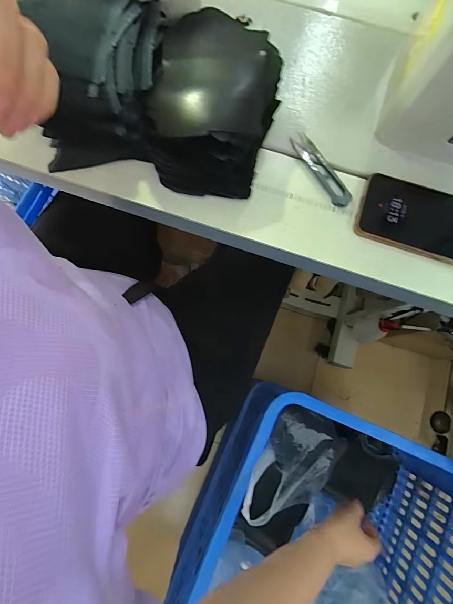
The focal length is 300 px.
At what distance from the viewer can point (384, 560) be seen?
63.4cm

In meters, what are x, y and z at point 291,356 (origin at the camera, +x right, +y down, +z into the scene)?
(0.218, 0.184, 1.019)

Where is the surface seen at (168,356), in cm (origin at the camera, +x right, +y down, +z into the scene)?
(-6.9, 6.5, 36.3)

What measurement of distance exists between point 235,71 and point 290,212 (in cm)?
14.3

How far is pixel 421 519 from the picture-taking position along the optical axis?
601 millimetres

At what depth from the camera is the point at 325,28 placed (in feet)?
1.250

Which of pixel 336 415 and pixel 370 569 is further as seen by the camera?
pixel 370 569

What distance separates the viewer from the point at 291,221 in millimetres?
340

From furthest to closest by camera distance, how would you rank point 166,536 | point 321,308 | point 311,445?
point 321,308
point 166,536
point 311,445

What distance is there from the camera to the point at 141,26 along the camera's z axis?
0.919 feet

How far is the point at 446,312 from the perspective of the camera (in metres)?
0.338

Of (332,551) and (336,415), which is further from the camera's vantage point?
(336,415)

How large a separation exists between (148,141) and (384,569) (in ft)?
2.908

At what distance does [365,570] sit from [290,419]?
39.1cm

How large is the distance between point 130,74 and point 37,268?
0.210m

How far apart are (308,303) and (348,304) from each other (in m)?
0.137

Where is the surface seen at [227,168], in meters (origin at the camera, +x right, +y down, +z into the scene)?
(0.001, -0.135, 0.307)

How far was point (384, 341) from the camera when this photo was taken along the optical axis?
1.032m

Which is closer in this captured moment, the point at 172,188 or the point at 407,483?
the point at 172,188

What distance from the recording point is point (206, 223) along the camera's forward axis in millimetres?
337

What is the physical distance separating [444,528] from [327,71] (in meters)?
0.775

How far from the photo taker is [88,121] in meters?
0.298

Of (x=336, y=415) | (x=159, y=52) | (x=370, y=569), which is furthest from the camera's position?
(x=370, y=569)
